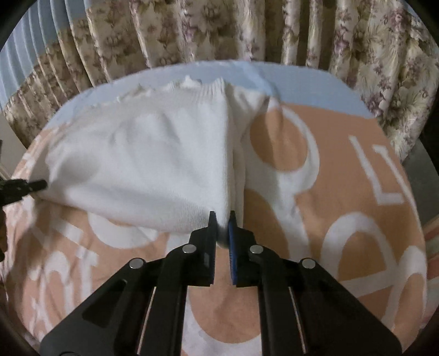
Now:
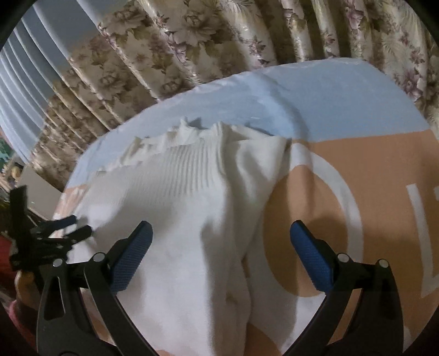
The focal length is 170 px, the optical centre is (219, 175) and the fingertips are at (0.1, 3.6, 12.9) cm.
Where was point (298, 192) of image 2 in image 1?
[272, 121]
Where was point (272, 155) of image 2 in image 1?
[257, 99]
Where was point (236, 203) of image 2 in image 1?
[233, 112]
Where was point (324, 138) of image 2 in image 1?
[293, 102]
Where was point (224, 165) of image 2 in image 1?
[225, 95]
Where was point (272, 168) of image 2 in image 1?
[256, 105]
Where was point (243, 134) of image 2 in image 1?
[238, 87]
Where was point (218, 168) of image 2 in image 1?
[222, 94]
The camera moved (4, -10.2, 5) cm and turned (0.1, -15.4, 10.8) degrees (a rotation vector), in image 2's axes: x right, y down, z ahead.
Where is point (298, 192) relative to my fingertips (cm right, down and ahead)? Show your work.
In image 1: (272, 121)
Lens distortion: too large to triangulate
Depth by eye ≈ 13.3 cm
Right of the camera ≈ 6.7 cm
Down from the camera ≈ 1.5 cm
Offset = (right, down, depth) - fingertips = (6.7, 1.5, 13.3) - (0.1, 3.6, 12.9) = (6.6, -2.1, 0.4) cm
Is that point where the fingertips would close? no
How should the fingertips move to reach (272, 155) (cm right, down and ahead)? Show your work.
In image 1: (257, 99)
Lens distortion: too large to triangulate
Depth by eye ≈ 15.2 cm
Right of the camera ≈ 4.9 cm
Down from the camera ≈ -1.9 cm
Offset = (right, down, depth) - fingertips = (4.9, -1.9, 15.2) - (0.1, 3.6, 12.9) = (4.8, -5.5, 2.3) cm
Is that point where the fingertips would close? no
